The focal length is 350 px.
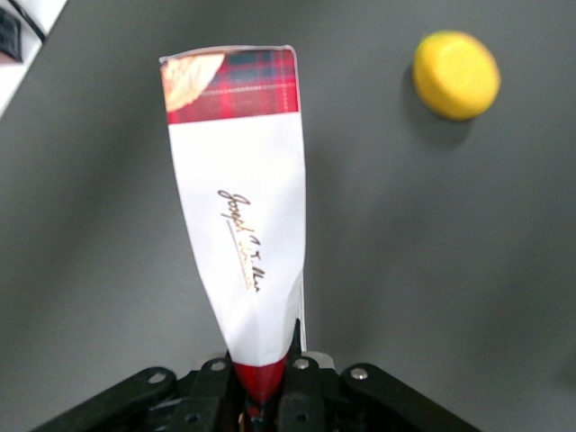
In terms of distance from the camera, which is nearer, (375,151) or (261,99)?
(261,99)

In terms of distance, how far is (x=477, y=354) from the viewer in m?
0.337

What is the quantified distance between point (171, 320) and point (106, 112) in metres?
0.212

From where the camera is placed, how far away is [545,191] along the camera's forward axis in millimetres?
330

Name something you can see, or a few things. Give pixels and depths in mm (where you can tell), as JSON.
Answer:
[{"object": "white label band", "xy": [238, 225]}, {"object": "yellow lemon", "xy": [456, 75], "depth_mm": 293}]

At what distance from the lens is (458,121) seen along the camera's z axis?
33.0cm

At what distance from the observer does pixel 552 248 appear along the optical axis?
332mm

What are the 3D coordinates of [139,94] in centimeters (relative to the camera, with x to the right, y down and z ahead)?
(-14.5, -12.2, 33.4)

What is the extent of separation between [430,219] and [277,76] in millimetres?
271

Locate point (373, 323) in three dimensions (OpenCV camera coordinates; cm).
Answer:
(8.1, 10.0, 33.7)

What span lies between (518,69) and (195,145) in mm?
351

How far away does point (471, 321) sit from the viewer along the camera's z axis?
336mm

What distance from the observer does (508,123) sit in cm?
32.9

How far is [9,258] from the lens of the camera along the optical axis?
340mm

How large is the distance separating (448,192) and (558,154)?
109 mm

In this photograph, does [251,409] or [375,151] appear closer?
[251,409]

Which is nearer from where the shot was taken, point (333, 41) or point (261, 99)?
point (261, 99)

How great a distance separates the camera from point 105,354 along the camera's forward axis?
1.126 feet
